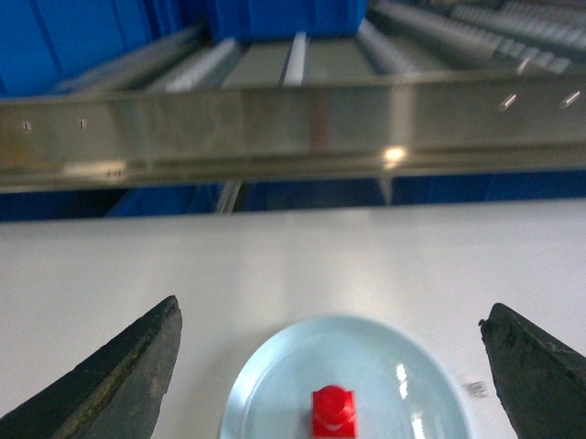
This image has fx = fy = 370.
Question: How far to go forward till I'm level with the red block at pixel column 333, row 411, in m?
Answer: 0.077 m

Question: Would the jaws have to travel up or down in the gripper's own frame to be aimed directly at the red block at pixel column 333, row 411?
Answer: down

